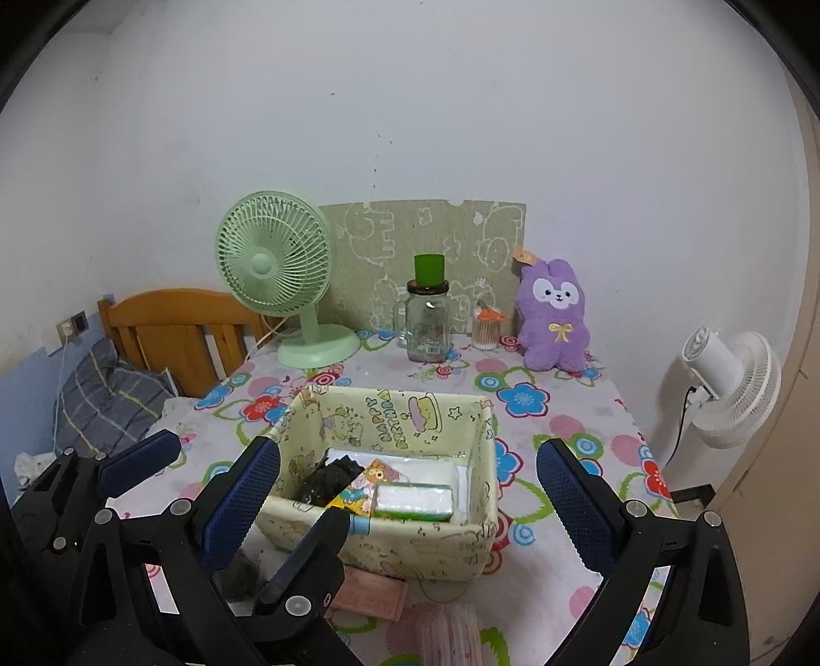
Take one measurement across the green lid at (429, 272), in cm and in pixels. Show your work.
True size ≈ 5.4 cm
Edges: (428, 254), (430, 286)
Apparent size = √((430 - 428)² + (286 - 254)²) = 32 px
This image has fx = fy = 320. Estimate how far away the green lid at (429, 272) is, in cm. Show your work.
Distance = focal length × true size / apparent size = 320 × 5.4 / 32 = 54.0 cm
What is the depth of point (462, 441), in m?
0.321
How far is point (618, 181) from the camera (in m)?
0.470
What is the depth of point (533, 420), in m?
0.409
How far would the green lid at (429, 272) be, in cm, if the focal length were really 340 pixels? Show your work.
Distance = focal length × true size / apparent size = 340 × 5.4 / 32 = 57.4 cm
